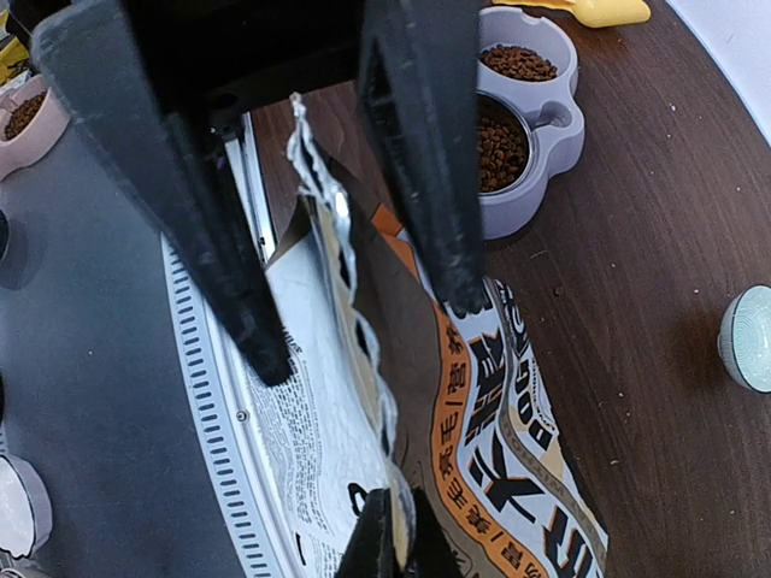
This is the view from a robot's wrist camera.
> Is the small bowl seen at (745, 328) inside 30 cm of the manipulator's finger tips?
No
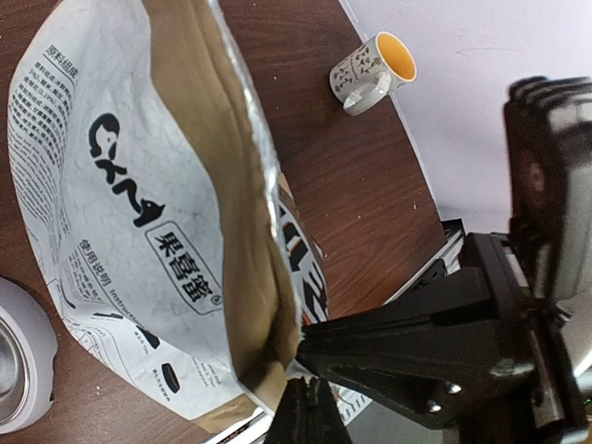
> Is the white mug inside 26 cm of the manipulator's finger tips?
No
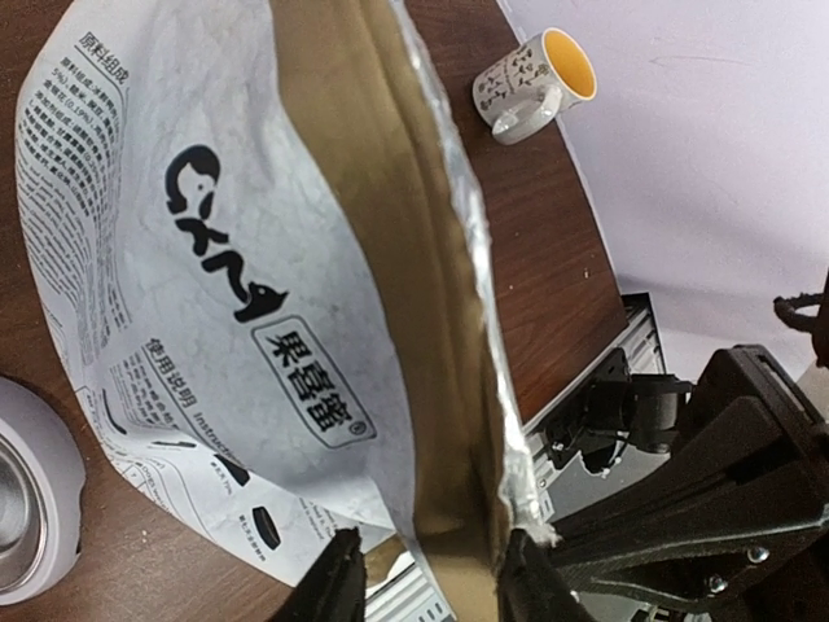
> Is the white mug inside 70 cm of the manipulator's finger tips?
Yes
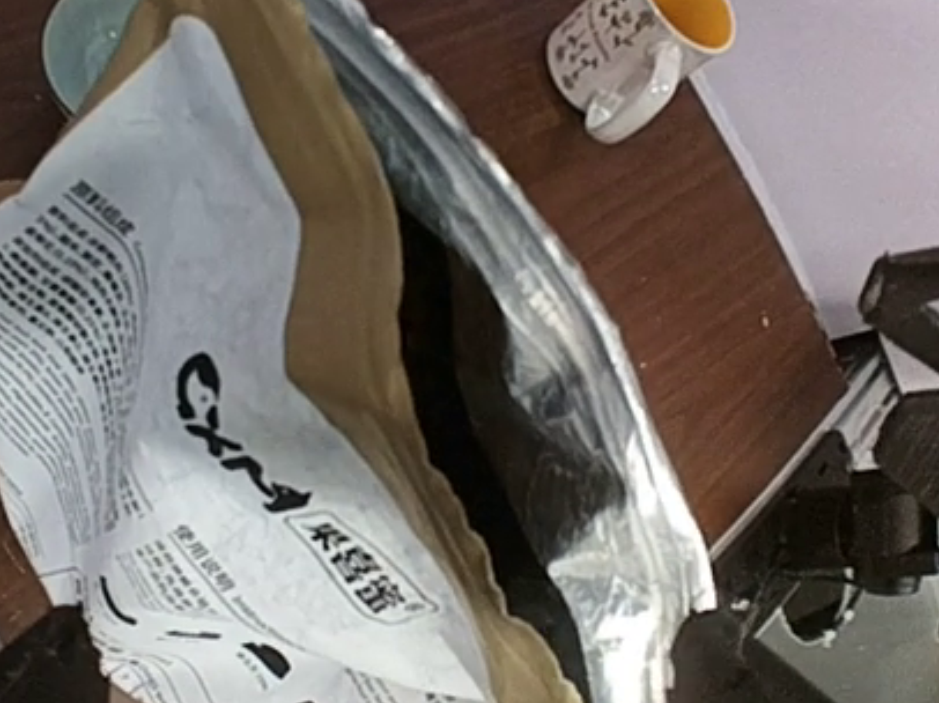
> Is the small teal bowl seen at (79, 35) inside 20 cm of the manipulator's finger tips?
No
